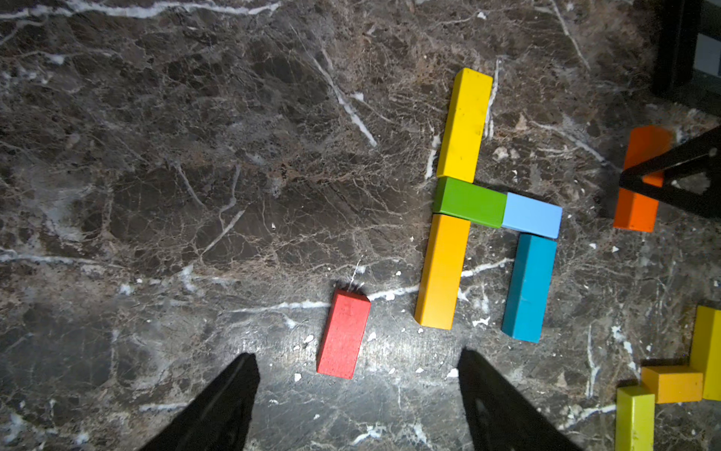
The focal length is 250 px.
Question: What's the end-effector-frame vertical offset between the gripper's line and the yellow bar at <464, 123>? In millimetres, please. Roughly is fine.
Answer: 58 up

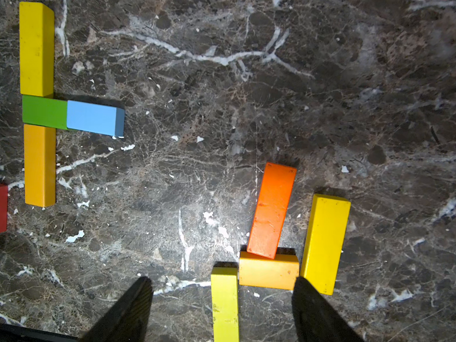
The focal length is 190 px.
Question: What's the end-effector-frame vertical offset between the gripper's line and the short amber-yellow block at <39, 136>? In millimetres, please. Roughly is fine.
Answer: 23 up

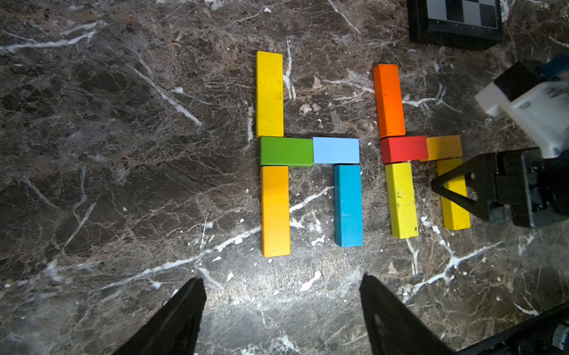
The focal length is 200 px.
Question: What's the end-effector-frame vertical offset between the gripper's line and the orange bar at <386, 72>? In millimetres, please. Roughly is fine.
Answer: 80 up

